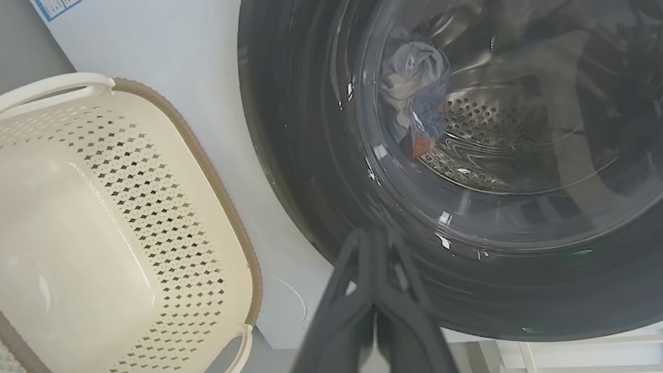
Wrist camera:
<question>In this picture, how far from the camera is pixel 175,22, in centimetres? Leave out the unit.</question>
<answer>40.0</answer>
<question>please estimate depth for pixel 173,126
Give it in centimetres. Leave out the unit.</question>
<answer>43.7</answer>
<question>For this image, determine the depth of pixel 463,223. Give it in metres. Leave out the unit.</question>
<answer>0.418</answer>
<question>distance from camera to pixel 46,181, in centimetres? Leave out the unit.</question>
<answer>46.3</answer>
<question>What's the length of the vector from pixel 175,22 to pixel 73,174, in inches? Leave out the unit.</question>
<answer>8.3</answer>
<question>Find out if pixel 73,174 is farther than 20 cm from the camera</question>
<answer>Yep</answer>
